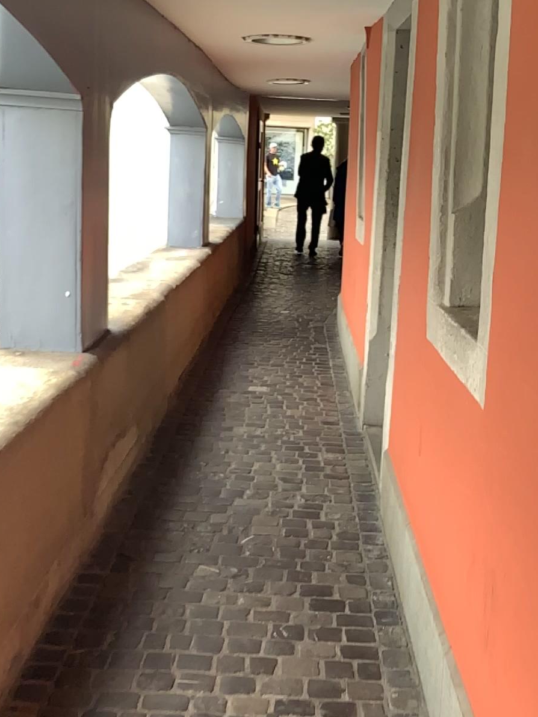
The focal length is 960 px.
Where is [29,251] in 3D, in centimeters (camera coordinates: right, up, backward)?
(-82, 36, -336)

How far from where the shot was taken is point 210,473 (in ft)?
13.7

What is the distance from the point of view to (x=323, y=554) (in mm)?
3357

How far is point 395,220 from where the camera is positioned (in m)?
4.37

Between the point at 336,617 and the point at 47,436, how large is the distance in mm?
1018

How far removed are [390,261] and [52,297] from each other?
5.64ft

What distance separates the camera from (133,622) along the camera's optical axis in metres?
2.82

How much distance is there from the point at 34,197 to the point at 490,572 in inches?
85.3

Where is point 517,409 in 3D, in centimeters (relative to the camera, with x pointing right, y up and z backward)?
(43, -9, -165)

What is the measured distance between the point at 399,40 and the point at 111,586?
272cm

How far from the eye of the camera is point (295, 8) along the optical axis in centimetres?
440

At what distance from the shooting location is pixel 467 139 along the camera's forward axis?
248 cm

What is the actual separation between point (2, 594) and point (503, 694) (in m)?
1.34

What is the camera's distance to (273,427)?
4.88 m

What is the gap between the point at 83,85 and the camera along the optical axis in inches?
134

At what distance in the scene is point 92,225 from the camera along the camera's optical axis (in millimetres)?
3617

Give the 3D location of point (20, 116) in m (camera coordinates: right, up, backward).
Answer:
(-0.81, 0.79, -3.23)
